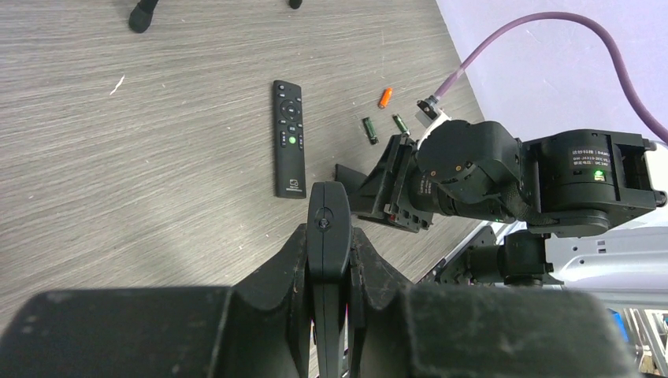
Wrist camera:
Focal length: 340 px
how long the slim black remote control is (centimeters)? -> ~15.1 centimeters
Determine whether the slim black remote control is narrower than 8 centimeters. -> Yes
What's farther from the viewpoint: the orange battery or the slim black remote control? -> The orange battery
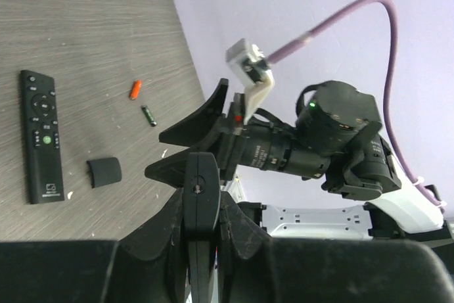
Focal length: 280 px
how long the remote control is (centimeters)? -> ~14.9 centimeters
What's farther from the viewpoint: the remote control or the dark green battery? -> The dark green battery
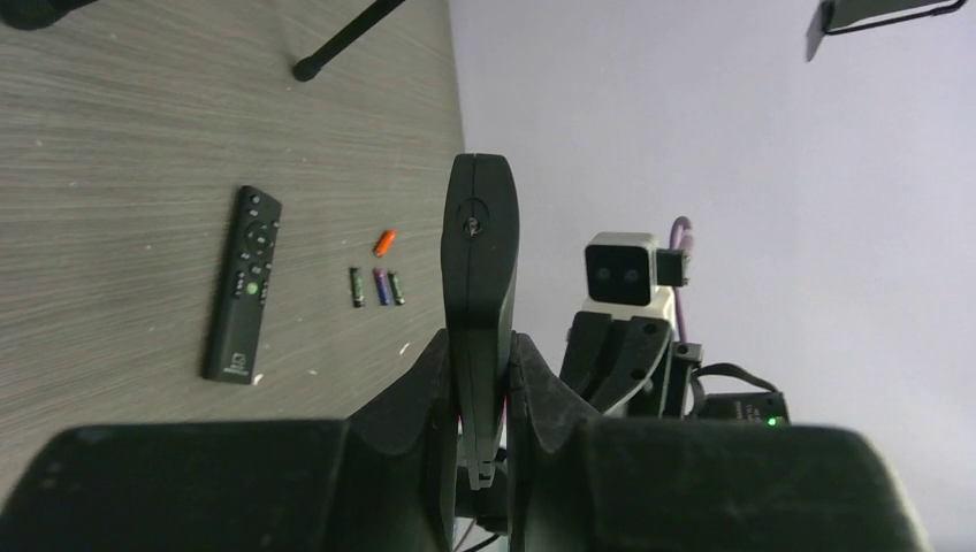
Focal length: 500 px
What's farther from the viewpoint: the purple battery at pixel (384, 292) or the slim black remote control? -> The purple battery
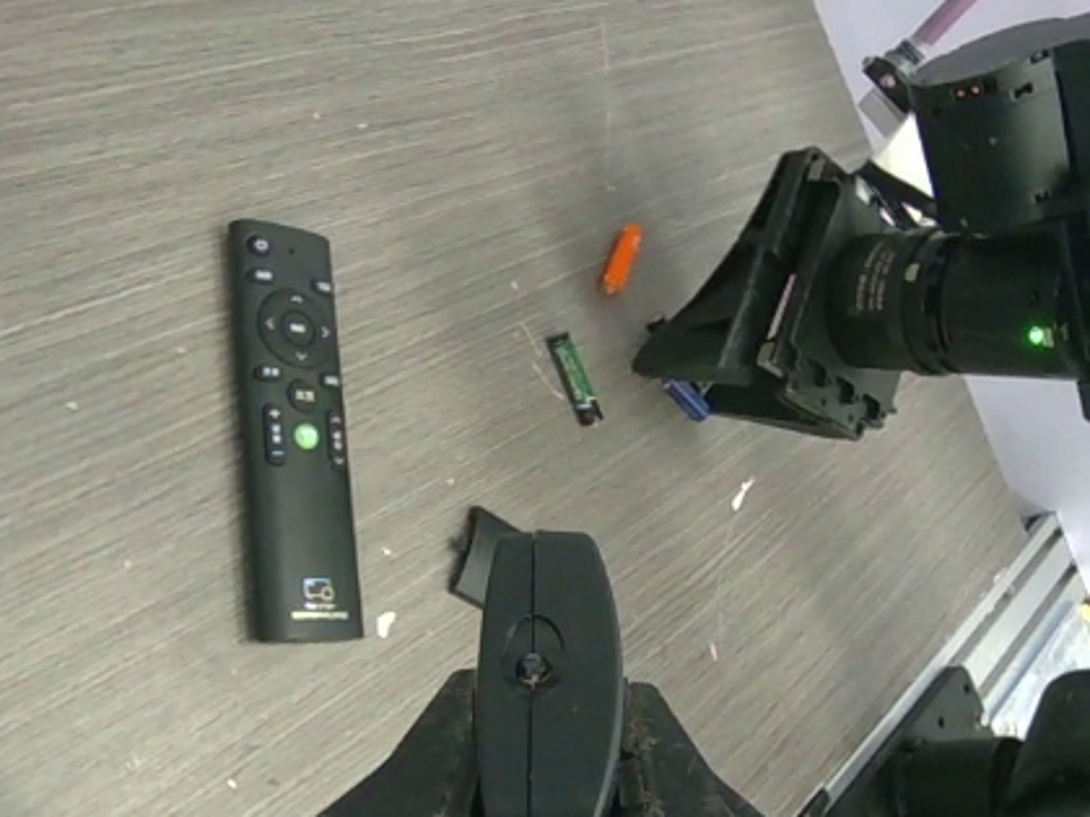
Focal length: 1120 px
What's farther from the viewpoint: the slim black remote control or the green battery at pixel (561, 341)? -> The green battery
